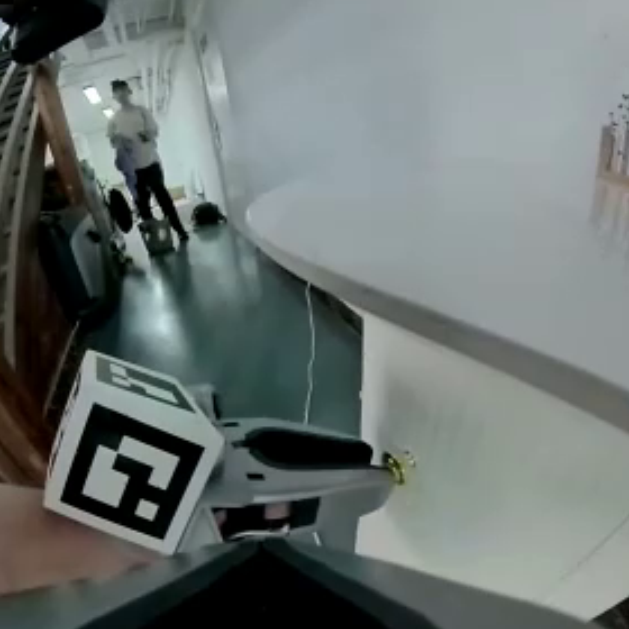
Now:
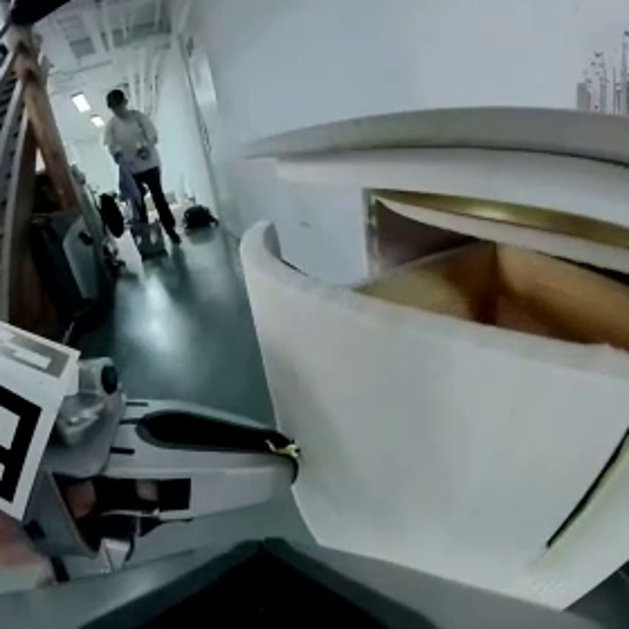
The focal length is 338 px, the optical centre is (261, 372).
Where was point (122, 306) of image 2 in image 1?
[128, 304]
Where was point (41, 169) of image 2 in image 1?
[50, 164]
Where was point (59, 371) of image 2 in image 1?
moved
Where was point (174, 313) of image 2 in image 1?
[182, 311]
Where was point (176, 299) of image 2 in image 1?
[184, 297]
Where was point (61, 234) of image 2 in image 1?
[69, 232]
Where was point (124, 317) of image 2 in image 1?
[131, 316]
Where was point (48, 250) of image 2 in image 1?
[55, 248]
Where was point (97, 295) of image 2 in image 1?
[104, 293]
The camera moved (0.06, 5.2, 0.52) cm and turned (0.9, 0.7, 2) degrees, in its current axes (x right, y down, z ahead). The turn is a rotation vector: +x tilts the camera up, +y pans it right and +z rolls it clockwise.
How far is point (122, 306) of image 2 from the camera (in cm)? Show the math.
In image 1: (128, 304)
Lens distortion: too large to triangulate
Estimated depth ~ 229.2 cm
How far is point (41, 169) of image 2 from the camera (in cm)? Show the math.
In image 1: (50, 164)
Lens distortion: too large to triangulate
Estimated depth ~ 203.2 cm
